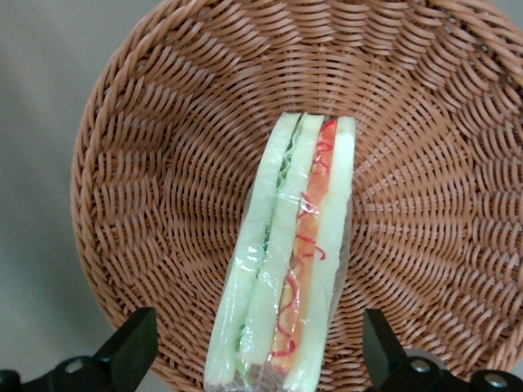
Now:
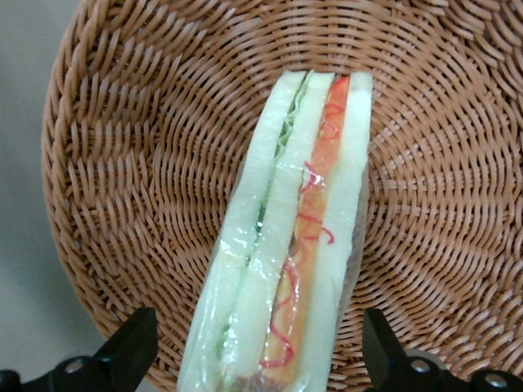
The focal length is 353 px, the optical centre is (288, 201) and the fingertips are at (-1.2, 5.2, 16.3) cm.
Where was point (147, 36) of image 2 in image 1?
[165, 80]
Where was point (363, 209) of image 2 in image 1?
[347, 230]
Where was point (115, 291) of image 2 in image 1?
[131, 298]
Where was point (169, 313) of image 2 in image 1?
[177, 318]
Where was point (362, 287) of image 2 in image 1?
[346, 293]
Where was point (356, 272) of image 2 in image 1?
[343, 282]
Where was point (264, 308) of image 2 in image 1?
[272, 311]
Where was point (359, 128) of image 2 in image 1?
[345, 164]
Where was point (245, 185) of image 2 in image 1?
[253, 211]
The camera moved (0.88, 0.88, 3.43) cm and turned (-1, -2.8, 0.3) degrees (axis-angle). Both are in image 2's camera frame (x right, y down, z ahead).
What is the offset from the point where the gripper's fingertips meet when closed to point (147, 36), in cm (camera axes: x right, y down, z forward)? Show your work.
Match in image 1: (165, 80)
Lens distortion: small
Without the rotation = (165, 80) rotated by (1, 2.8, -0.3) degrees = (183, 76)
Shift in y = 76 - 36 = 40 px
Pixels from centre = 76 - 201 = -125 px
Depth = (focal length × move down - pixels from centre × move ahead) / shift = (353 × 0.88 - (-125) × 3.43) / 40 = (310.64 - (-428.75)) / 40 = 739.39 / 40 = 18.5 cm
Right of the camera = (x - centre x) × depth / focal length = (147 - 288) × 18.5 / 353 = -7.4 cm
Down from the camera = (y - centre y) × depth / focal length = (36 - 201) × 18.5 / 353 = -8.6 cm
Offset = (right, down, depth) - fingertips = (-7.4, -8.6, 18.5) - (-1.2, 5.2, 16.3) = (-6.2, -13.8, 2.2) cm
Between the fingers? no
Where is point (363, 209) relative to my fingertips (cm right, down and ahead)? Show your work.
Match in image 1: (347, 230)
Lens distortion: small
Without the rotation = (347, 230) rotated by (1, 2.8, -0.3) degrees = (365, 224)
Shift in y = 224 - 209 = 15 px
Pixels from centre = 224 - 201 = 23 px
Depth = (focal length × move down - pixels from centre × move ahead) / shift = (353 × 0.88 - 23 × 3.43) / 15 = (310.64 - 78.89) / 15 = 231.75 / 15 = 15.4 cm
Right of the camera = (x - centre x) × depth / focal length = (363 - 288) × 15.4 / 353 = 3.3 cm
Down from the camera = (y - centre y) × depth / focal length = (209 - 201) × 15.4 / 353 = 0.3 cm
Offset = (right, down, depth) - fingertips = (3.3, 0.3, 15.4) - (-1.2, 5.2, 16.3) = (4.5, -4.9, -0.9) cm
Between the fingers? no
